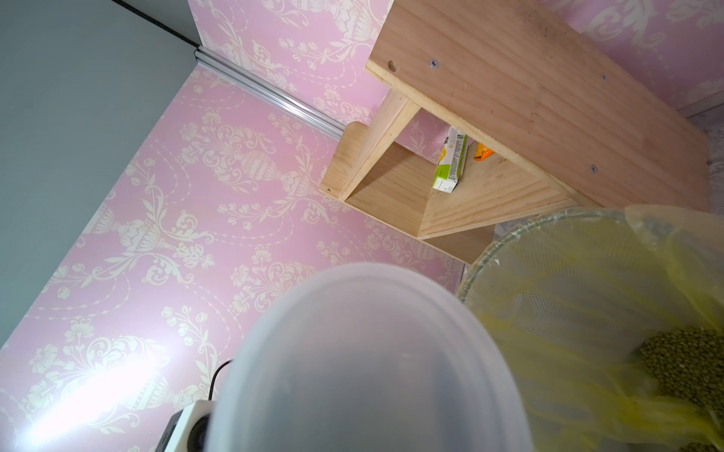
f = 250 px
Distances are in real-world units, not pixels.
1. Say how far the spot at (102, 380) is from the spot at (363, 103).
approx 85.4 centimetres
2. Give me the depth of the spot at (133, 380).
Depth: 56.5 centimetres.
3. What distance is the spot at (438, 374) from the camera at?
It's roughly 8.9 centimetres from the lens.
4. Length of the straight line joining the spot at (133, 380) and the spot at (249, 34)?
~79.7 centimetres
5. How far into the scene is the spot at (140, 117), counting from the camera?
Around 68.1 centimetres.
